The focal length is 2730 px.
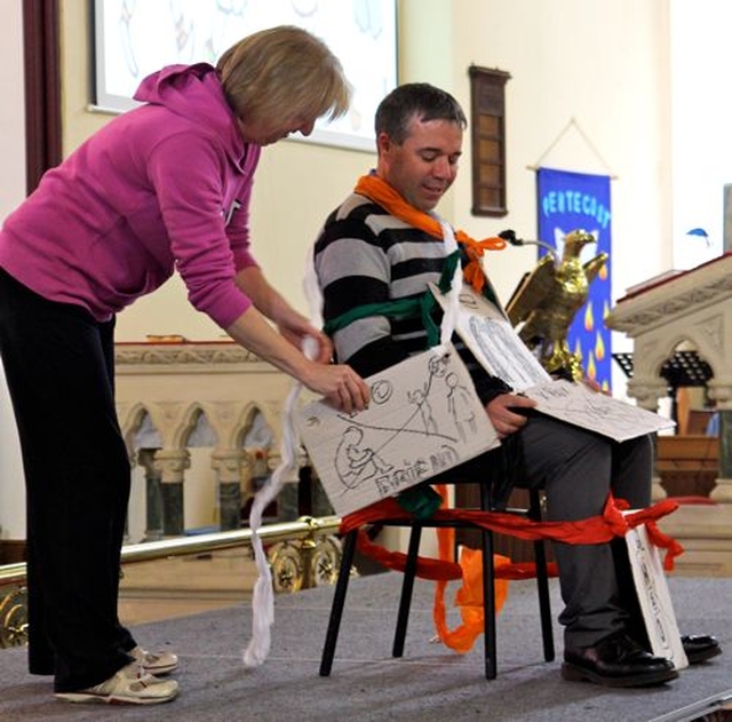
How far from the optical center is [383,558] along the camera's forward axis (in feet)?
19.2

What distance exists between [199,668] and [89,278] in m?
1.06

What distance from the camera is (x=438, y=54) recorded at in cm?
1622

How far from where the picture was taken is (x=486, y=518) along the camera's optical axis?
5.02 metres

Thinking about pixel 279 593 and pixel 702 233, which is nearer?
pixel 279 593

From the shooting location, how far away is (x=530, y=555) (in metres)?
9.38

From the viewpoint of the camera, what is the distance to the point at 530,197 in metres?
17.4

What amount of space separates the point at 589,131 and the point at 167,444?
355 inches

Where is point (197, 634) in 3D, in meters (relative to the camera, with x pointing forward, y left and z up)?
(6.25, 0.39, -0.62)

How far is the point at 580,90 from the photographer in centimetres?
1855

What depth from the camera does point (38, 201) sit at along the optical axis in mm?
4667

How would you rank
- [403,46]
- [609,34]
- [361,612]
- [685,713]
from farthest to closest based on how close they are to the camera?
1. [609,34]
2. [403,46]
3. [361,612]
4. [685,713]

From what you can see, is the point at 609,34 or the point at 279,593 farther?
the point at 609,34

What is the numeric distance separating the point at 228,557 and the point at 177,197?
18.0 ft

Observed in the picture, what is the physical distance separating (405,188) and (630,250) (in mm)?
14389

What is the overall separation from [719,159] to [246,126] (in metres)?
15.7

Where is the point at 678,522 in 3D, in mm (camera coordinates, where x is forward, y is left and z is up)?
(8723, -999, -515)

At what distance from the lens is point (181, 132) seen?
4495mm

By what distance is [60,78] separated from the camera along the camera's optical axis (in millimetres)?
11667

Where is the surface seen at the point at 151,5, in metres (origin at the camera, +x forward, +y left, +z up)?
(13.12, 1.03, 1.71)

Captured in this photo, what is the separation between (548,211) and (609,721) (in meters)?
13.4

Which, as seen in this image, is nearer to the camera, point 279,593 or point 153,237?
point 153,237

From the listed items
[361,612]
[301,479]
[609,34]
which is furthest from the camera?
[609,34]
